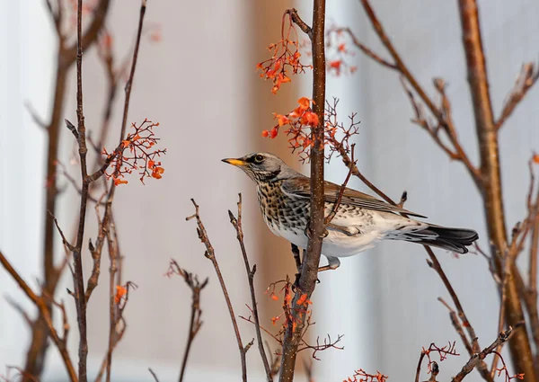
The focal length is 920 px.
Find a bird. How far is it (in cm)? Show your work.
Location: (348, 217)
Endpoints: (222, 160), (466, 252)
Span in the image = sqrt((466 - 222)^2 + (252 - 160)^2) = 261 px
Actual span ≈ 24.5 cm
Distance = focal length * actual span / span in the image = 920 * 24.5 / 261 = 86.4 cm
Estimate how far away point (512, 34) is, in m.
1.162
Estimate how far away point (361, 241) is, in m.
0.855
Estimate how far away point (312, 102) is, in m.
0.585
